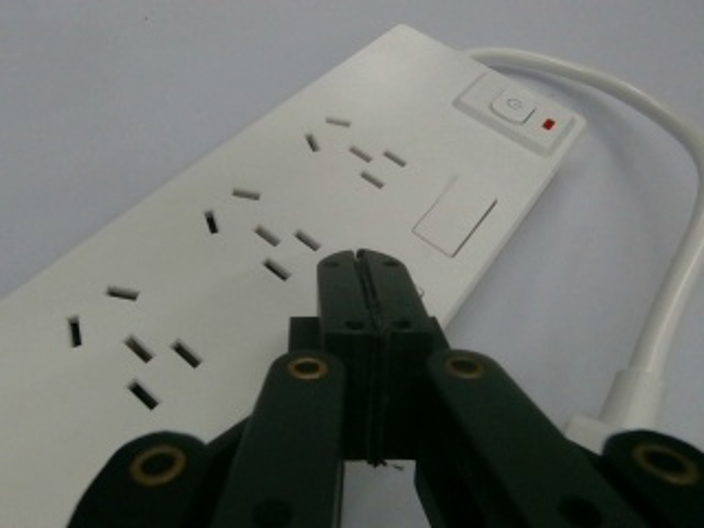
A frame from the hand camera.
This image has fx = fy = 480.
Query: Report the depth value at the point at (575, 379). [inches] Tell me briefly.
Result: The point at (575, 379) appears at a camera distance of 5.9 in.
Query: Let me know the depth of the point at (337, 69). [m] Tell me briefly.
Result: The camera sees the point at (337, 69) at a depth of 0.175 m.
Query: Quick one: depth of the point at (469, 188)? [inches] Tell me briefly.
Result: Along the camera's viewing axis, the point at (469, 188) is 6.0 in out.
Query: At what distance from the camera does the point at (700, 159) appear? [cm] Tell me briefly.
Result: The point at (700, 159) sits 16.0 cm from the camera.
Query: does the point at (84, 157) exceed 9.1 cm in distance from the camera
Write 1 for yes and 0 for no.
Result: 1
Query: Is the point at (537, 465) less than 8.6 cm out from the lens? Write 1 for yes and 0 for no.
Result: 1
